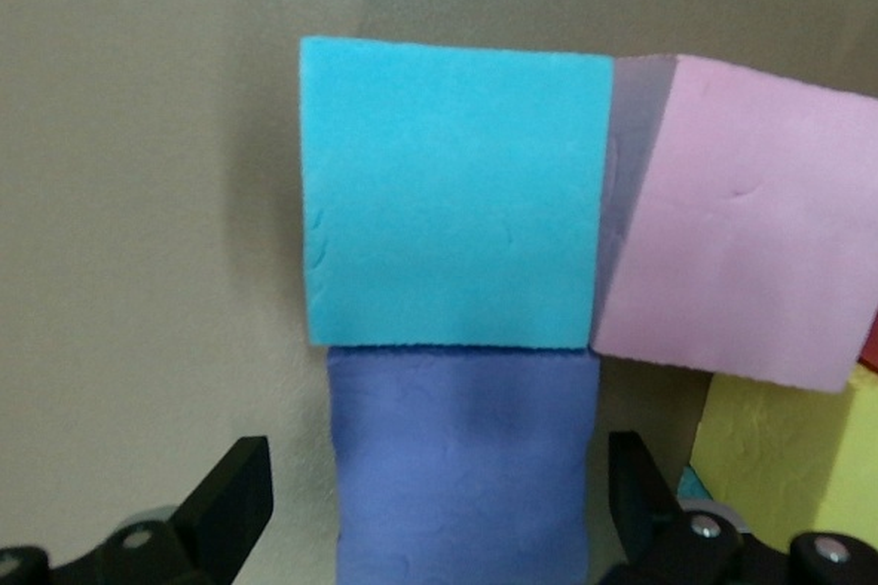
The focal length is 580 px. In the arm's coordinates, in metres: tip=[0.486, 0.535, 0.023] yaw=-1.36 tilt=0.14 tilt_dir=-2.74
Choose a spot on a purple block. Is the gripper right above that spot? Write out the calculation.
Purple block: pixel (464, 468)
Spot straight below the gripper: (441, 440)
Offset right in the image ≈ 0.007 m
Offset up in the image ≈ 0.021 m (as if seen from straight overhead; perspective puts the point's pixel below the landing spot)
Image right, in the arm's axes = (cos(yaw), sin(yaw)) = (cos(-1.36), sin(-1.36)) = (0.209, -0.978)
Image up, in the arm's axes = (-sin(yaw), cos(yaw)) = (0.978, 0.209)
Move = offset right × image right + offset up × image up = 0.007 × (0.209, -0.978) + 0.021 × (0.978, 0.209) = (0.022, -0.002) m
Target = tip + move = (0.486, 0.535) + (0.022, -0.002) = (0.508, 0.533) m
Distance to move = √(0.022² + (-0.002)²) = 0.022 m
Lined up (within 0.02 m)? 0.022 ≥ 0.02, so no
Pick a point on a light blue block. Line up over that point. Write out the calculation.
Light blue block: pixel (453, 192)
Spot straight below the gripper: (441, 440)
Offset right in the image ≈ 0.006 m
Offset up in the image ≈ 0.079 m
Image right, in the arm's axes = (cos(yaw), sin(yaw)) = (cos(-1.36), sin(-1.36)) = (0.209, -0.978)
Image up, in the arm's axes = (-sin(yaw), cos(yaw)) = (0.978, 0.209)
Move = offset right × image right + offset up × image up = 0.006 × (0.209, -0.978) + 0.079 × (0.978, 0.209) = (0.079, 0.011) m
Target = tip + move = (0.486, 0.535) + (0.079, 0.011) = (0.565, 0.546) m
Distance to move = √(0.079² + 0.011²) = 0.080 m
Lined up to begin with (within 0.02 m)? 0.080 ≥ 0.02, so no
